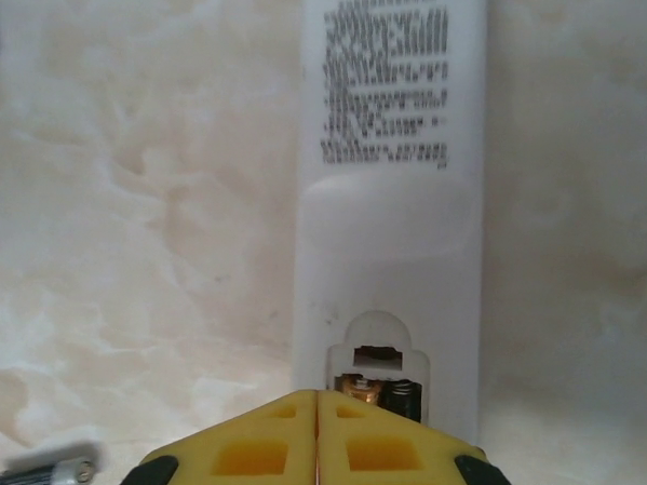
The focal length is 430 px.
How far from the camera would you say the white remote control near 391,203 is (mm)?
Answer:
I'd estimate 105 millimeters.
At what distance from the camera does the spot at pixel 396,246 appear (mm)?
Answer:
I'd estimate 104 millimeters.
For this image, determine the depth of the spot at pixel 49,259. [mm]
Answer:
The camera is 152 millimeters from the spot at pixel 49,259.
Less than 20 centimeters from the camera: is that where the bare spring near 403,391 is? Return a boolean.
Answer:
True
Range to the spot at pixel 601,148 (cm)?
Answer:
Around 11.1 centimeters.
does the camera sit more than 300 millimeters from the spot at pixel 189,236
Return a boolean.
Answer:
False
